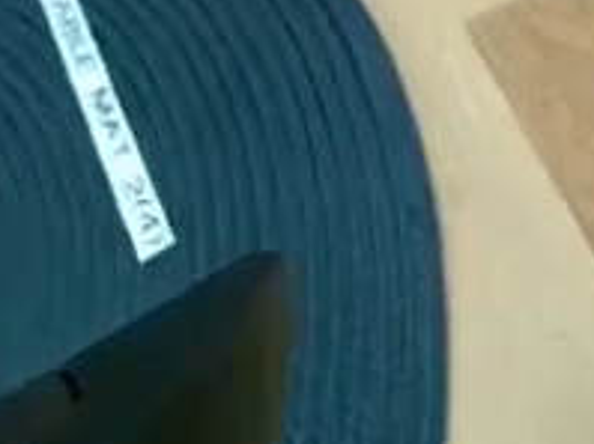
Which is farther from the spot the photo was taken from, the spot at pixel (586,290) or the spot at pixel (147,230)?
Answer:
The spot at pixel (147,230) is further away.
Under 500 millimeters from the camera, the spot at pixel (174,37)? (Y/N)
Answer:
Y.
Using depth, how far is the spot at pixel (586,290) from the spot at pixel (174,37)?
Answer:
Roughly 124 millimeters in a straight line.
